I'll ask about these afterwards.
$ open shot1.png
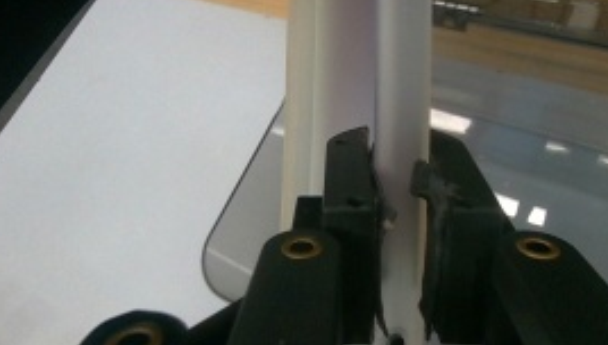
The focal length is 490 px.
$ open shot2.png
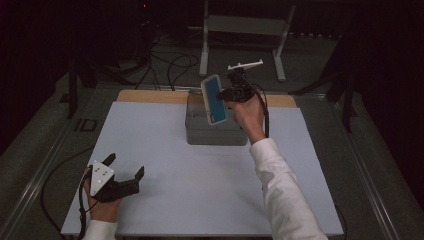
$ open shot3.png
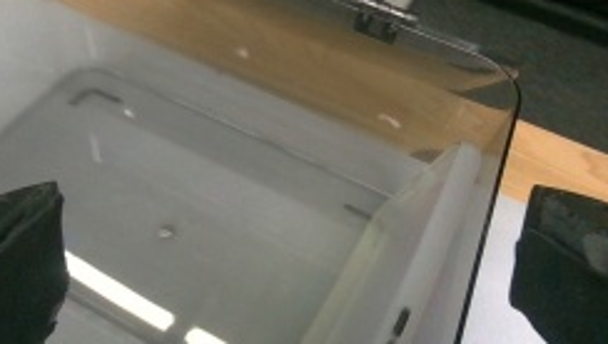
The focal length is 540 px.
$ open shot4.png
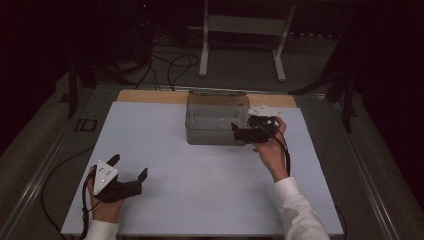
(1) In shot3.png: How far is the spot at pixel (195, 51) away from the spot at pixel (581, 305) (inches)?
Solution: About 9.8 inches apart.
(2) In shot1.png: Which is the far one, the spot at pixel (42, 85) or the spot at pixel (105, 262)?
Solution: That's the spot at pixel (42, 85).
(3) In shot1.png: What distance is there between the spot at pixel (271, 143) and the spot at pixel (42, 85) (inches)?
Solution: 13.1 inches
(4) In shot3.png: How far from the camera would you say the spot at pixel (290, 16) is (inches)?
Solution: That's 10.0 inches.
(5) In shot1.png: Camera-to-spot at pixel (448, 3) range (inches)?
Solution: Approximately 9.5 inches.
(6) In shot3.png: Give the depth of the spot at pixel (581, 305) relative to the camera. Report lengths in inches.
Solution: Estimated at 3.3 inches.
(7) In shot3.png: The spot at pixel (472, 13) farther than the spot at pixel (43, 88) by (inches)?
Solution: Around 56.4 inches, I think.
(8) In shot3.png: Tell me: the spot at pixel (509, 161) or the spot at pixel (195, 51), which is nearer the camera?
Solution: The spot at pixel (195, 51) is the nearer one.
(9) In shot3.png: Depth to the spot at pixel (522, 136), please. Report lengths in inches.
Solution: 15.6 inches, roughly.
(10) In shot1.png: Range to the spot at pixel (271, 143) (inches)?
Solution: That's 9.9 inches.
